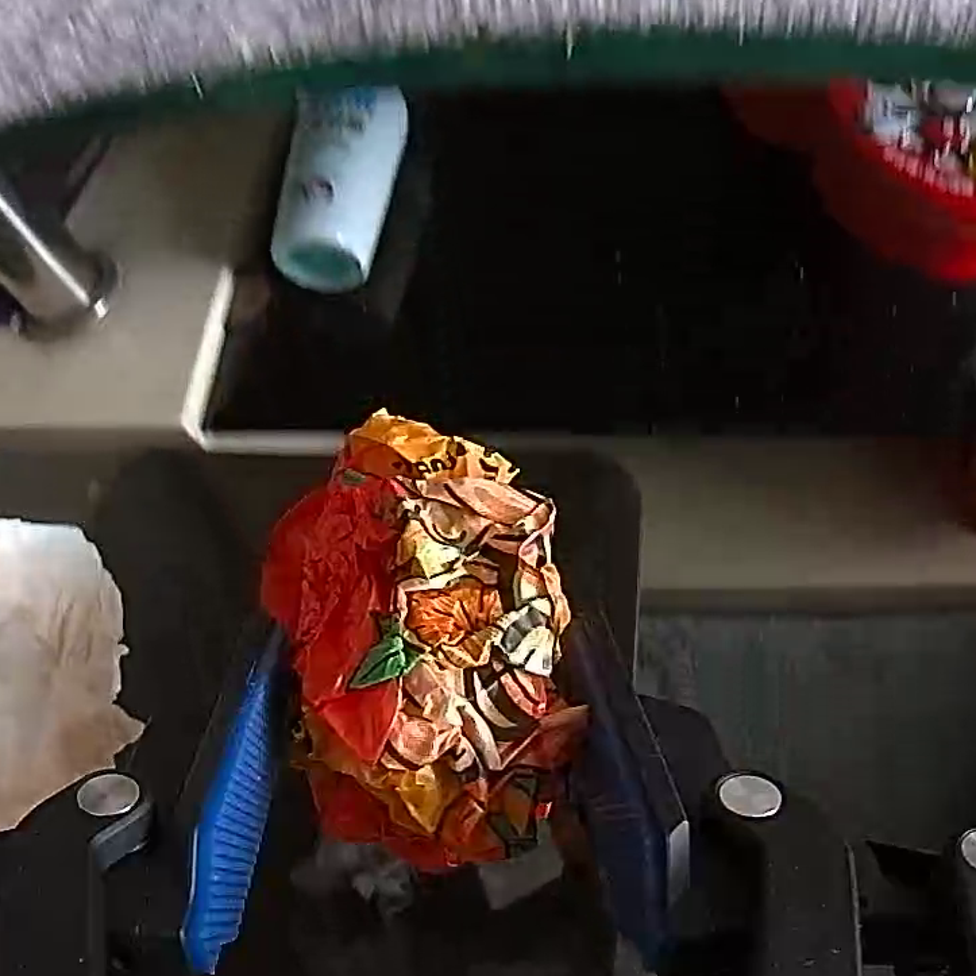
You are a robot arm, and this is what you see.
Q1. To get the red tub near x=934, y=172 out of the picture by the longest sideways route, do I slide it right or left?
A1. Left.

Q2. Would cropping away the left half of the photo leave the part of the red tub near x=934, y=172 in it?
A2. Yes.

